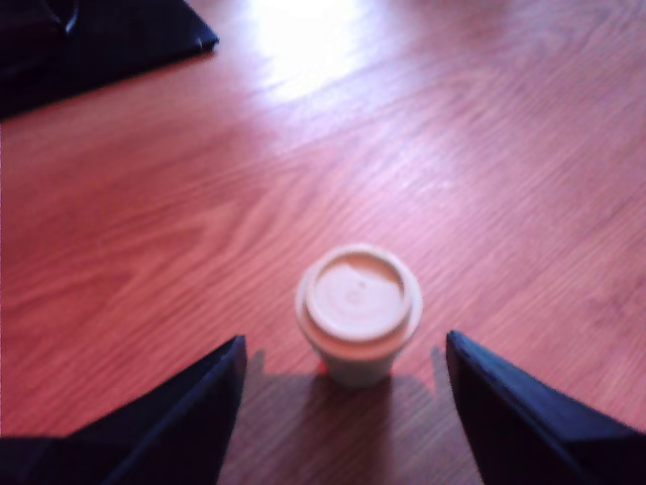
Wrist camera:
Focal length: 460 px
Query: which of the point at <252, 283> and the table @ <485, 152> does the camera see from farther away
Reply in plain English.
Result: The table @ <485, 152> is the more distant one.
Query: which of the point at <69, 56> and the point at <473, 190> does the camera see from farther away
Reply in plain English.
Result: The point at <69, 56> is the more distant one.
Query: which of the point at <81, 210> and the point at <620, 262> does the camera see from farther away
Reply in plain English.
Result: The point at <81, 210> is the more distant one.
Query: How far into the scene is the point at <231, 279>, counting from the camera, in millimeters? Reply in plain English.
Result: Depth: 184 millimeters.
